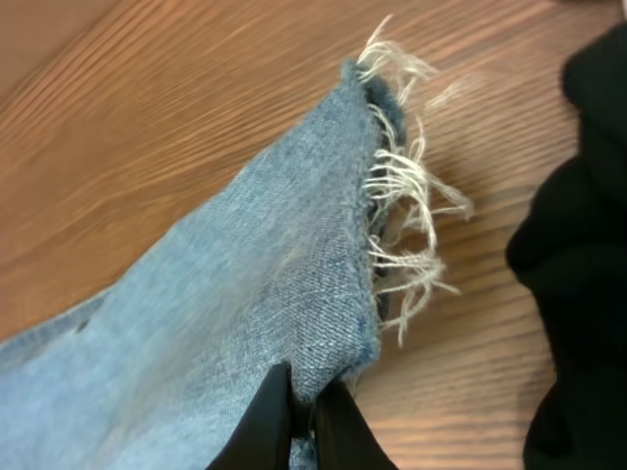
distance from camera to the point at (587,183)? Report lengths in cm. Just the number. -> 19.6
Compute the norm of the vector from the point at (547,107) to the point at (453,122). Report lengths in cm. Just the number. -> 4.8
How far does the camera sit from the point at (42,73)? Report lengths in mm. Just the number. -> 397
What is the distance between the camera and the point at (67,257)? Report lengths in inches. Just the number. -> 15.8
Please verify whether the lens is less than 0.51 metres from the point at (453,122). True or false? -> True.
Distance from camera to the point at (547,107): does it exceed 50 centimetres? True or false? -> False.
